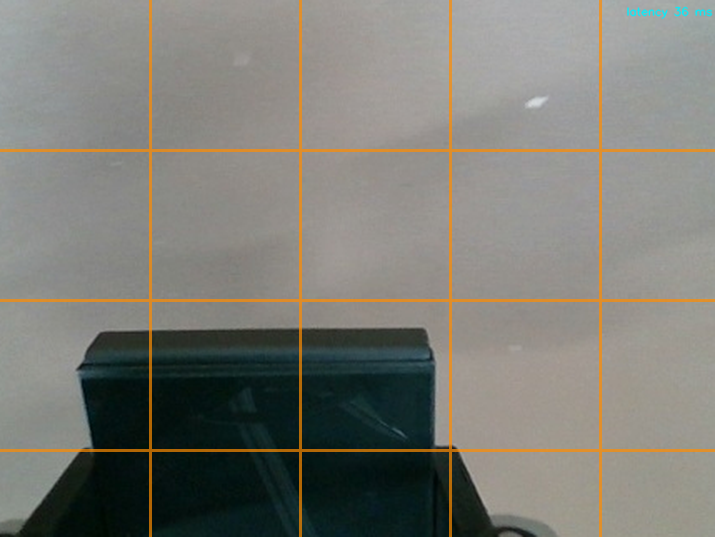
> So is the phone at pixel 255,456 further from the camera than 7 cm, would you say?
yes
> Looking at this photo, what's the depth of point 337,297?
25.2 cm
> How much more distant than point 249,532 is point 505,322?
11.2 cm
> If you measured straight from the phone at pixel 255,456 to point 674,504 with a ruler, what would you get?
24.4 cm
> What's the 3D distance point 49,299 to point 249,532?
14.8 cm
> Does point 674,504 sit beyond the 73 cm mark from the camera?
no
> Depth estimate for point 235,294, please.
25.0 cm
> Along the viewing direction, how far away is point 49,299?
24.9 cm
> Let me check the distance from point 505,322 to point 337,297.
6.7 cm
